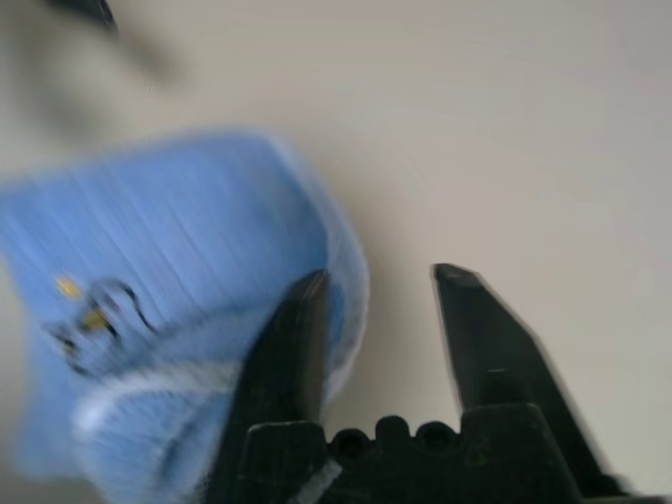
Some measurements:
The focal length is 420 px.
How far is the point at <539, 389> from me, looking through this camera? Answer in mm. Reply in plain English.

From where the picture was taken, the point at <539, 389> is about 76 mm away.

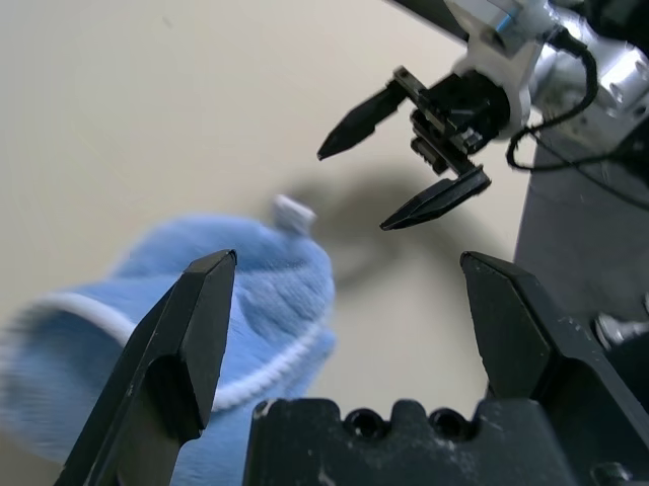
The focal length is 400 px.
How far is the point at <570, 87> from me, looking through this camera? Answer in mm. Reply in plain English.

From where the picture was taken, the point at <570, 87> is about 269 mm away.

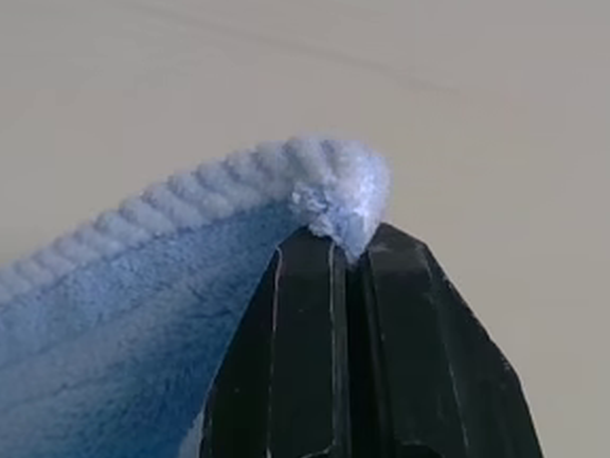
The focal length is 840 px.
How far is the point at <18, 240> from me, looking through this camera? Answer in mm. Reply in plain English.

From where the picture was taken, the point at <18, 240> is about 270 mm away.

